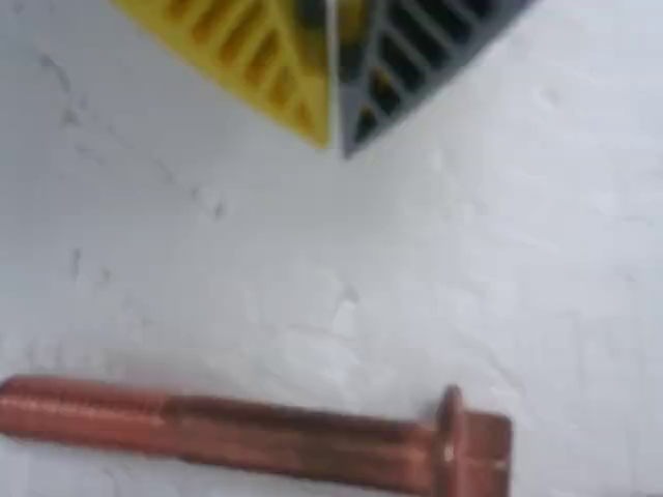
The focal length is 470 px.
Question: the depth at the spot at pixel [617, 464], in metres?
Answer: It's about 0.134 metres away.

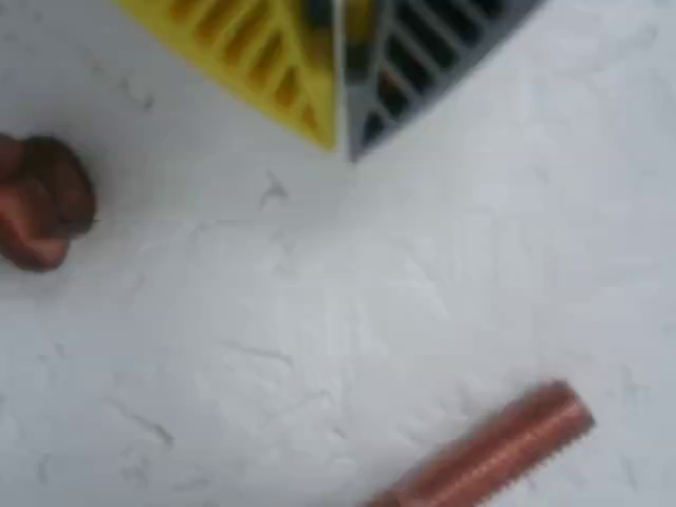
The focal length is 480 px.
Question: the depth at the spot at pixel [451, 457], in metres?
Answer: It's about 0.142 metres away.

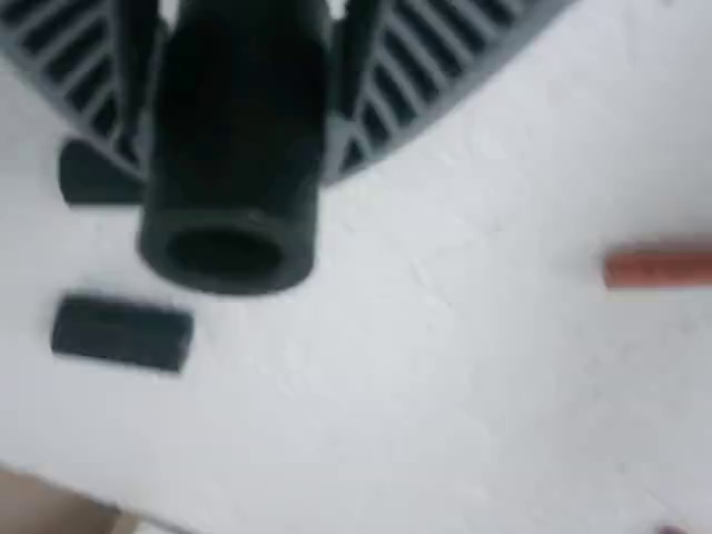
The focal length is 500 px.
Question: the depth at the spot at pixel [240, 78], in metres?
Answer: It's about 0.076 metres away.

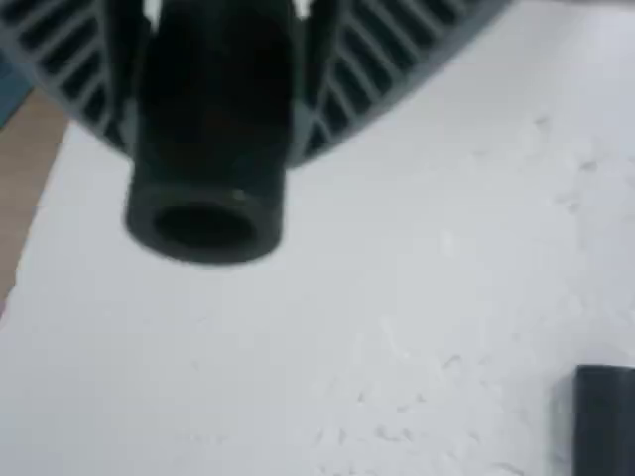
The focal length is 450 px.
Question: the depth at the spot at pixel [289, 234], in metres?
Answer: It's about 0.281 metres away.

